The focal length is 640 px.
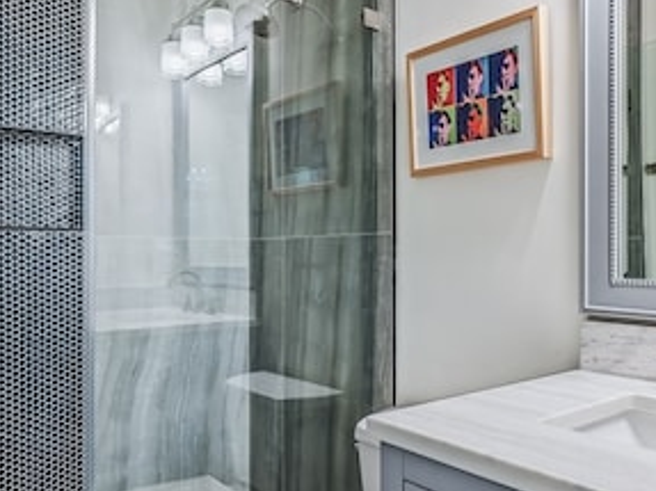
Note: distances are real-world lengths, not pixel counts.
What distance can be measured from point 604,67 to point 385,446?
908 millimetres

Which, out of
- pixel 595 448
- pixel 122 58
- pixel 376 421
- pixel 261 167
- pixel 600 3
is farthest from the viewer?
pixel 261 167

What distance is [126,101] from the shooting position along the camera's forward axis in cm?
164

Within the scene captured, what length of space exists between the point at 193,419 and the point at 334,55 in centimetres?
115

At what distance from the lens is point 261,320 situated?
1.97 m

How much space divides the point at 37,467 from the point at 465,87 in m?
1.73

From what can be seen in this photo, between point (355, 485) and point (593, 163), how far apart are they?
1174 millimetres

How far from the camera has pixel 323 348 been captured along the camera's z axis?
201cm

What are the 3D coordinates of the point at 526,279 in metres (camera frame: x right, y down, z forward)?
(0.48, 0.08, 1.50)

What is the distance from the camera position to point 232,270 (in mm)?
1889

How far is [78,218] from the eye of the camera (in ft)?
7.16

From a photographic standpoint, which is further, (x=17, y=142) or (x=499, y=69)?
(x=17, y=142)

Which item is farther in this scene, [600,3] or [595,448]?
[600,3]

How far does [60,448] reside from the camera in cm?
214

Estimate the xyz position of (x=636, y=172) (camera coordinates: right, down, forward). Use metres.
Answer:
(0.64, -0.15, 1.27)

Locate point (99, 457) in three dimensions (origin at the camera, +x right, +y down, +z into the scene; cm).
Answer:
(-54, 52, 162)

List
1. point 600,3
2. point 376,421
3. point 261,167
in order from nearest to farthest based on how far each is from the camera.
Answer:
point 376,421 < point 600,3 < point 261,167

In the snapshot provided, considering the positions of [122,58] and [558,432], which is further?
[122,58]

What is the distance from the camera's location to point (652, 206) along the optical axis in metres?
1.25

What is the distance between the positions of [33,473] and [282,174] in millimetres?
1215

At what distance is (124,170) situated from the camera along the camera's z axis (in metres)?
1.64

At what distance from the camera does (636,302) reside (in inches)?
48.9

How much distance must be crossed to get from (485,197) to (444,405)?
0.72 metres
